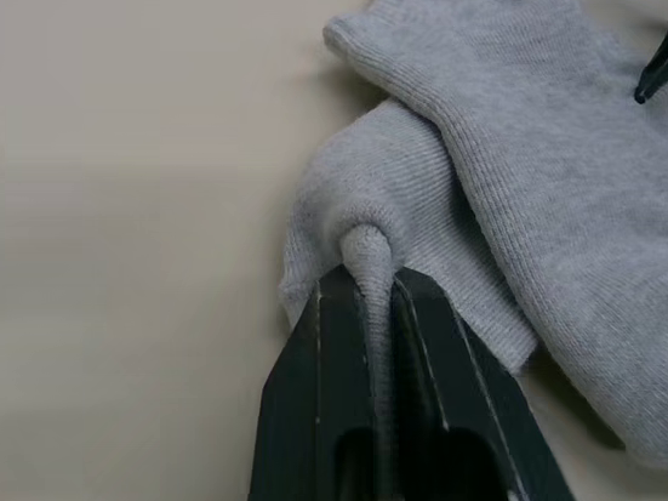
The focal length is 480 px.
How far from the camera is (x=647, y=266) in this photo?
4.50 inches

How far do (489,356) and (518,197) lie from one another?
0.053m

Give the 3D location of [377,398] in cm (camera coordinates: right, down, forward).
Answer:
(0.7, 2.3, 7.5)

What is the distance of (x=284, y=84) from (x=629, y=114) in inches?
4.84

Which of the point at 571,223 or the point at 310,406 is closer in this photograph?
the point at 310,406

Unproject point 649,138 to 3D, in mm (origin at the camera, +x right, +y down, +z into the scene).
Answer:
(107, -38, 163)

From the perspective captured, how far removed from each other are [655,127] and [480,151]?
0.107 m

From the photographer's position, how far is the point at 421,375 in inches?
2.62

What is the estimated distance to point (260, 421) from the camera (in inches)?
2.34

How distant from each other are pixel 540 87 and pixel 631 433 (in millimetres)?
113

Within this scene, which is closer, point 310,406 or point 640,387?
point 310,406

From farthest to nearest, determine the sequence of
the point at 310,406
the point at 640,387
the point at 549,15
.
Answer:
the point at 549,15, the point at 640,387, the point at 310,406

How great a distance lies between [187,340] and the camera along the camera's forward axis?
105mm

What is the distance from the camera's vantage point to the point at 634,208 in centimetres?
13.0

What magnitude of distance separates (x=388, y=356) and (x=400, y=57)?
91 millimetres

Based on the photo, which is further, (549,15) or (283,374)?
(549,15)

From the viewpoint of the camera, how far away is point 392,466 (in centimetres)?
7.1

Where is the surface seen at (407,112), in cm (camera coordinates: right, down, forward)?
(1.9, -3.5, 12.1)

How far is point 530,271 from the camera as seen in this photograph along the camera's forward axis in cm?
10.5

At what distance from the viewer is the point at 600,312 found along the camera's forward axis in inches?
3.97

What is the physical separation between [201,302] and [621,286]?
9.3 cm

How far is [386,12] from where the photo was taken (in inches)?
6.28

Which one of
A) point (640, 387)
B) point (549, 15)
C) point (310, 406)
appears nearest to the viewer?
point (310, 406)
